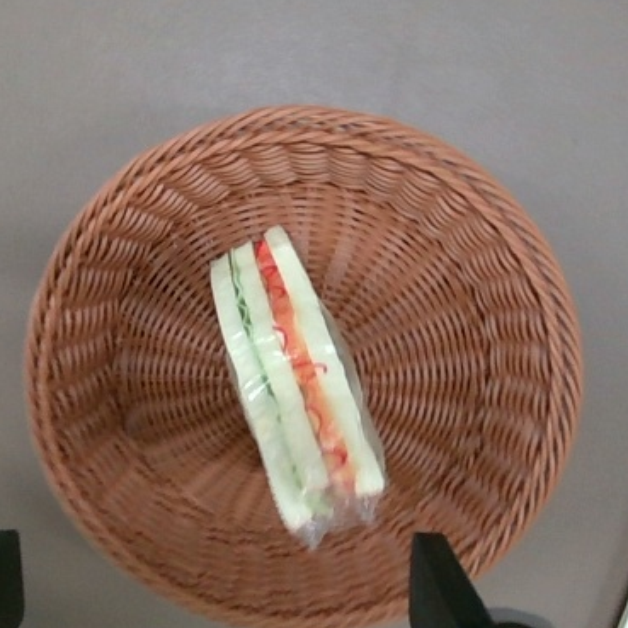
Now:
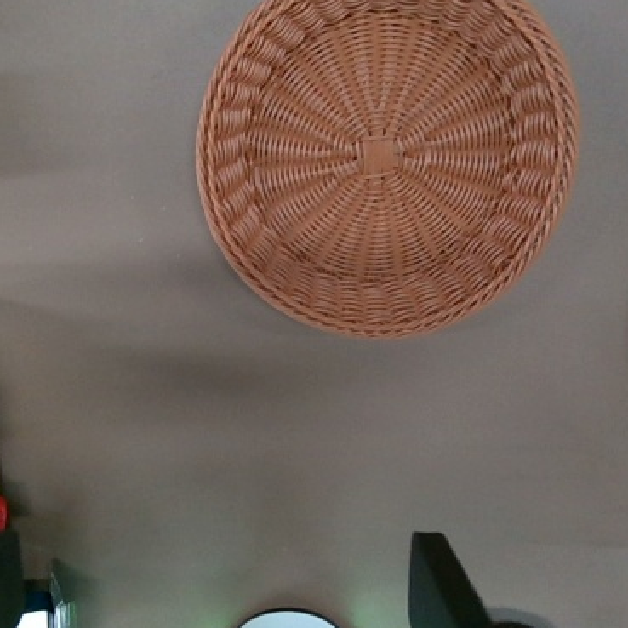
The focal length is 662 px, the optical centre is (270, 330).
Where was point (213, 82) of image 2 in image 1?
[73, 231]
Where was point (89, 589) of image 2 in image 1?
out of view
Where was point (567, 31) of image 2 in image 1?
[583, 274]
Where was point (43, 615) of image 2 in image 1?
out of view
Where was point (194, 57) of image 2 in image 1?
[74, 176]
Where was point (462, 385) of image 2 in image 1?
out of view
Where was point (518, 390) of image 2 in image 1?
out of view
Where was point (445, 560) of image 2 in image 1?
on the gripper
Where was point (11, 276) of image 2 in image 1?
out of view
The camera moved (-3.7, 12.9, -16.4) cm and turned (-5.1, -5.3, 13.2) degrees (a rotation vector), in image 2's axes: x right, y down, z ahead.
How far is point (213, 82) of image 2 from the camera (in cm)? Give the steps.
Match in image 1: (73, 231)
Lens distortion: small
With the camera's turn undone = (73, 231) rotated by (5.1, 5.3, -13.2) degrees = (112, 214)
Parallax in y = 214 - 82 = 132 px
Pixels from centre = 214 - 330 = -116 px
Depth = (focal length * move down - pixels from centre * move ahead) / parallax = (662 * 12.9 - (-116) * (-16.4)) / 132 = (8539.8 - 1902.4) / 132 = 6637.4 / 132 = 50.3 cm
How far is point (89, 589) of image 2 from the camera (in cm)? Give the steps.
Match in image 1: out of view, so can't triangulate
Estimated depth: about 73.7 cm
